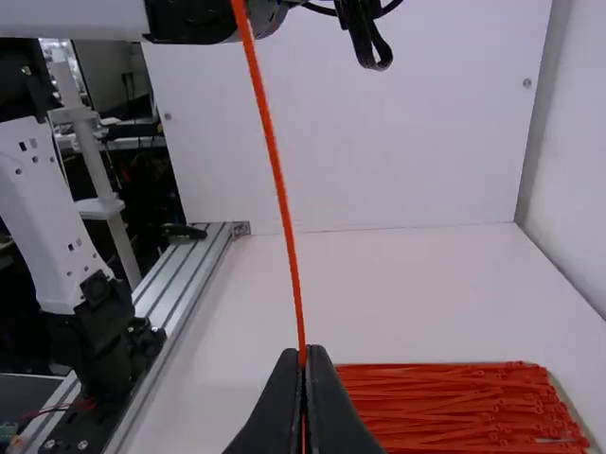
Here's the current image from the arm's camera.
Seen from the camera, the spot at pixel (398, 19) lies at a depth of 677 mm.
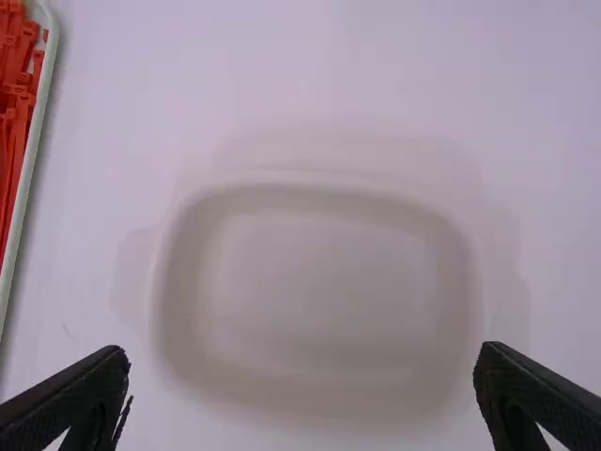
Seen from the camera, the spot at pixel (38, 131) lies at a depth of 268 mm.
